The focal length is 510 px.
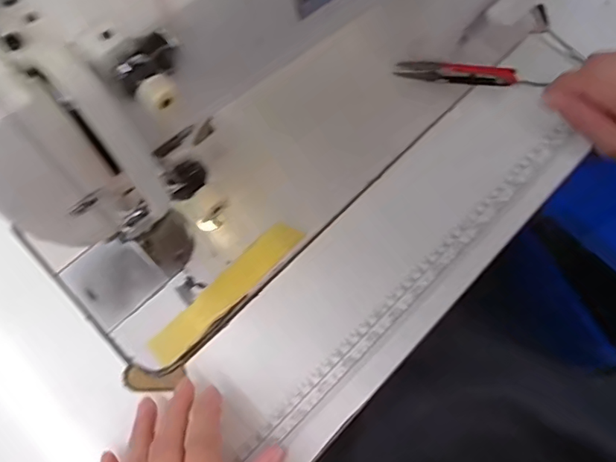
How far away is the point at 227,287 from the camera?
1.267 ft

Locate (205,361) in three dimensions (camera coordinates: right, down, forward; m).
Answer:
(-0.074, 0.094, 0.365)

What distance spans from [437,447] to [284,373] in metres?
0.212

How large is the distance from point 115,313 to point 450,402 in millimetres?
323

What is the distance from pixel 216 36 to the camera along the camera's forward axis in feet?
0.751

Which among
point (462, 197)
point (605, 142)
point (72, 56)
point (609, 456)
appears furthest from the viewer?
point (609, 456)

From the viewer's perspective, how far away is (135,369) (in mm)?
367

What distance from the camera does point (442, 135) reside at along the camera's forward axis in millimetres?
439

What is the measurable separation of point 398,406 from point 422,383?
0.033 m

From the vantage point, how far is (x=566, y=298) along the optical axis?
2.619ft

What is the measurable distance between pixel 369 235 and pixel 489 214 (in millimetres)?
99

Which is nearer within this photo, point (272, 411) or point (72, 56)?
point (72, 56)

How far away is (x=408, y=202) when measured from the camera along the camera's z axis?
1.366 ft

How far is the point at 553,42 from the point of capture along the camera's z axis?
0.456 meters

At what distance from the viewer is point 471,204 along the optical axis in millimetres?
412

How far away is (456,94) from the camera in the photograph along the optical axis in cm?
44.8

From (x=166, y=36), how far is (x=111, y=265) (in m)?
0.238

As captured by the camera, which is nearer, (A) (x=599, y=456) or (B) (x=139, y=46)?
(B) (x=139, y=46)

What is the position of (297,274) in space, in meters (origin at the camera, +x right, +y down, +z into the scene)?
(-0.008, 0.034, 0.390)

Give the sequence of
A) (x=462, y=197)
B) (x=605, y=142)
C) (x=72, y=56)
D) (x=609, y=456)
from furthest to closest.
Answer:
(x=609, y=456) > (x=462, y=197) > (x=605, y=142) > (x=72, y=56)

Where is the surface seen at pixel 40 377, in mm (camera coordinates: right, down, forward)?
(-262, 143, 499)

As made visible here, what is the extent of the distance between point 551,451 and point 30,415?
49.0cm
